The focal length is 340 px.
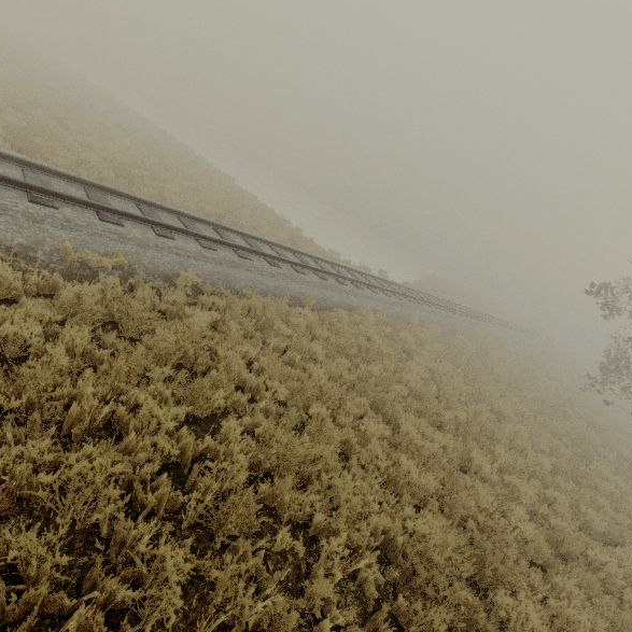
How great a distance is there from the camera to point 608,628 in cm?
532

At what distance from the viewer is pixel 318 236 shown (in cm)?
2957

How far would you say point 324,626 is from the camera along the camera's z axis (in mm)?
3417

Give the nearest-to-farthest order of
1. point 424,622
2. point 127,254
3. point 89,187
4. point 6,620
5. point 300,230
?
point 6,620
point 424,622
point 127,254
point 89,187
point 300,230

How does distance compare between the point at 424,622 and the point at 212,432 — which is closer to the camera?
the point at 424,622

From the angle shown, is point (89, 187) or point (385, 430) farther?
point (89, 187)

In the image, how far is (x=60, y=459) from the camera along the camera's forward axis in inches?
134

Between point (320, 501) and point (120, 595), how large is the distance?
257cm

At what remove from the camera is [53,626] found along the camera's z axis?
2672 mm

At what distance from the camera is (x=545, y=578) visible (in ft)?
18.6

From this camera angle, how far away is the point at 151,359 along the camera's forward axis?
520cm

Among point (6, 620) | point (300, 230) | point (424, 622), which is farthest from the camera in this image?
point (300, 230)

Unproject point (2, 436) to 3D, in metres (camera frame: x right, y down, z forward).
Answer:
(-3.09, 1.19, 3.43)

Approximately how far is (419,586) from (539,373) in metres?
21.2

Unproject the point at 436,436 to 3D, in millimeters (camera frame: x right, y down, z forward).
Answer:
(2489, 2477, 7087)

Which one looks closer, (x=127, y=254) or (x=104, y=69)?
(x=127, y=254)

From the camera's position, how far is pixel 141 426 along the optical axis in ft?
13.7

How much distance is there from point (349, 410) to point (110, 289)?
490 cm

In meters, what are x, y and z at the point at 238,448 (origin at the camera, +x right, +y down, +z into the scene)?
(-0.95, 1.63, 4.26)

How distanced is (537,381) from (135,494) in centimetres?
2173

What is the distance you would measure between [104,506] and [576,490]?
11217 mm

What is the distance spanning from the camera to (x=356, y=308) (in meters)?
13.0

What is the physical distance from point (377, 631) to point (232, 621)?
1.55m
